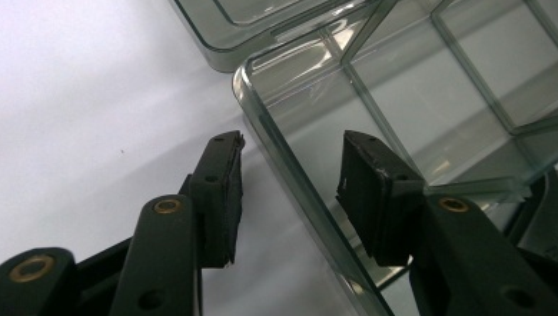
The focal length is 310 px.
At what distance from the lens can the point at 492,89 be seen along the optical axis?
13.5 centimetres

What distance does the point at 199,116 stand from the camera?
0.12 meters

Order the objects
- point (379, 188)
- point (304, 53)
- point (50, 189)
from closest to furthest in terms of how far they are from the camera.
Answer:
point (379, 188) → point (50, 189) → point (304, 53)

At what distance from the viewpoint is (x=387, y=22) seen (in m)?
0.13

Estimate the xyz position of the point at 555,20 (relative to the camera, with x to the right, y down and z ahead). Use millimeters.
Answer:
(128, -64, 147)

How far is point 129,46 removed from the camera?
11.7 centimetres

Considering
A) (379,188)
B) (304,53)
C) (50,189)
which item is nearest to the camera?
(379,188)

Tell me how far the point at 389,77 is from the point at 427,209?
7.5 centimetres

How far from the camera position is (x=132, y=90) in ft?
0.37

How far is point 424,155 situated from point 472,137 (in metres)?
0.02

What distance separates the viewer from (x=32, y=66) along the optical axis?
0.11 m

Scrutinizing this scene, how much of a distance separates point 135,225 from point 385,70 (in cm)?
11.3

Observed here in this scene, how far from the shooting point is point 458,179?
0.12 m

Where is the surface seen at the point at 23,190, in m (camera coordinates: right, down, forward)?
(-0.087, 0.011, 0.102)

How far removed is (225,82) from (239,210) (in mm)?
50

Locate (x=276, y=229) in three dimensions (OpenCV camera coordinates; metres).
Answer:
(-0.001, 0.026, 0.112)

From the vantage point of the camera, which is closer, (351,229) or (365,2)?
(365,2)

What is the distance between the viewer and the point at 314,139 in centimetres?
11.9

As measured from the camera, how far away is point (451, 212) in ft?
0.22

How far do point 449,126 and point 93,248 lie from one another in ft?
0.47

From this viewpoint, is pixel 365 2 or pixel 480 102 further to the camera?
pixel 480 102

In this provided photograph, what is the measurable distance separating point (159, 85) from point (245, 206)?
5.6 cm
